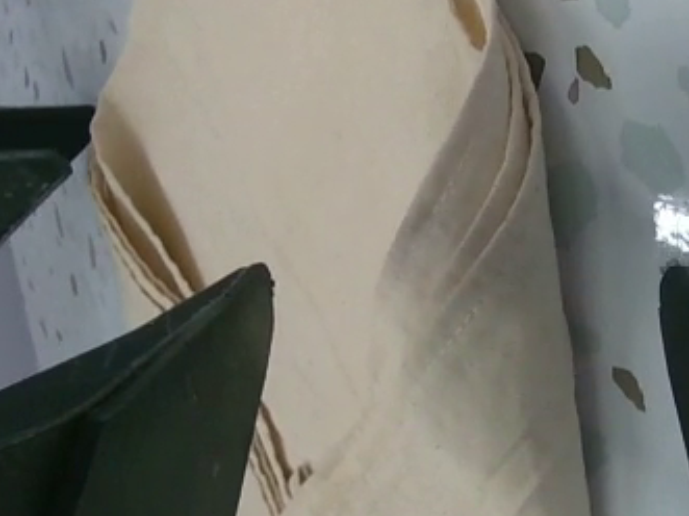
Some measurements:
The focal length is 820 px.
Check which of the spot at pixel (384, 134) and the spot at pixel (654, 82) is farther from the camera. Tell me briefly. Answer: The spot at pixel (384, 134), by depth.
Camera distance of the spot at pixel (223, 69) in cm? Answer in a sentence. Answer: Its depth is about 27.4cm.
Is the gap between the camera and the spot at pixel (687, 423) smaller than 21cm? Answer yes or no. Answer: Yes
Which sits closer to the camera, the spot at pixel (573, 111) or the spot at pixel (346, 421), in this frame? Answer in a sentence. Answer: That would be the spot at pixel (573, 111).
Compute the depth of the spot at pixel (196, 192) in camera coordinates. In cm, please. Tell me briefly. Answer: Roughly 32.2cm.
